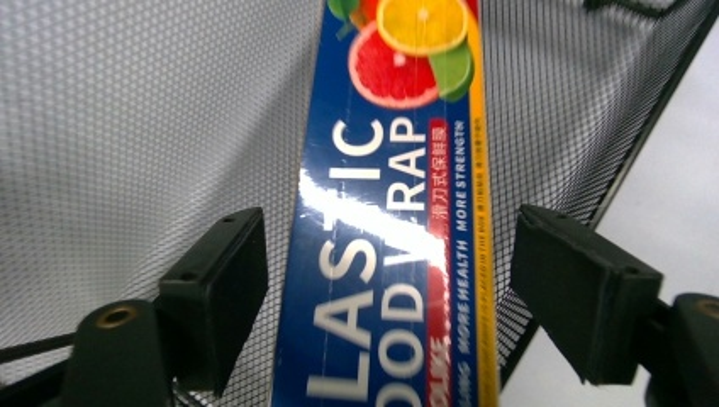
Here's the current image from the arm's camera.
Estimate the true distance between the spot at <441, 34> and the box @ <382, 170>.
~4.8 centimetres
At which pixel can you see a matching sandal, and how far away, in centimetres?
no matching sandal visible
What is the depth value of the spot at <389, 117>?
~10.4 centimetres
